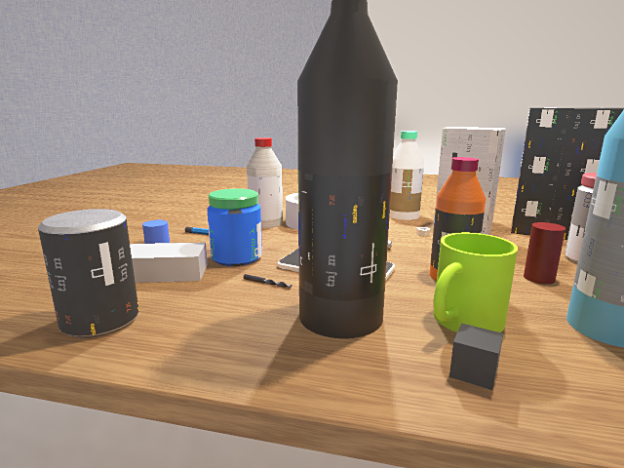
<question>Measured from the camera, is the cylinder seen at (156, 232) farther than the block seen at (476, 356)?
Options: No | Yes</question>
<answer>Yes</answer>
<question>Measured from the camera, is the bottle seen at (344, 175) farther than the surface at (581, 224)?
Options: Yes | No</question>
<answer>No</answer>
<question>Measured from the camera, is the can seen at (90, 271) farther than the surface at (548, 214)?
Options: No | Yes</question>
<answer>No</answer>
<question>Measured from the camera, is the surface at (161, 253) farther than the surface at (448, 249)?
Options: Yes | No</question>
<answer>Yes</answer>
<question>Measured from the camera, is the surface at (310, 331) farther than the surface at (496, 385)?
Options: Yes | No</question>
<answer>Yes</answer>
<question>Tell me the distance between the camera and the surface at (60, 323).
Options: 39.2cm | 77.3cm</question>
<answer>39.2cm</answer>
